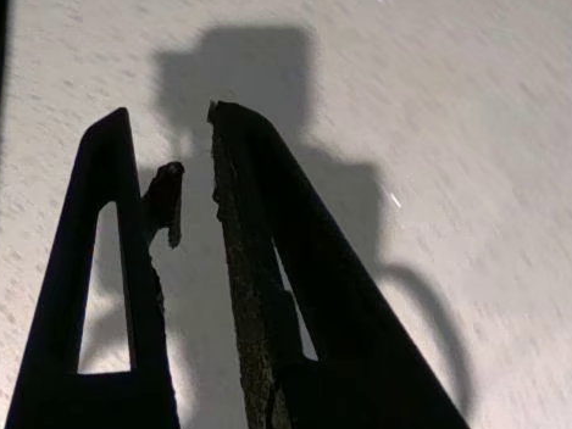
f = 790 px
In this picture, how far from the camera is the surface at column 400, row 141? roughly 37.1 cm
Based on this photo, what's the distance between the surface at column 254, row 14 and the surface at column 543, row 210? roughly 15.5 cm
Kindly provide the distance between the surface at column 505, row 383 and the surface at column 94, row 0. roughly 25.4 cm
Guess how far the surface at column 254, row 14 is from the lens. roughly 37.5 cm
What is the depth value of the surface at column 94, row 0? roughly 37.3 cm
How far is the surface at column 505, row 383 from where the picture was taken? roughly 35.9 cm
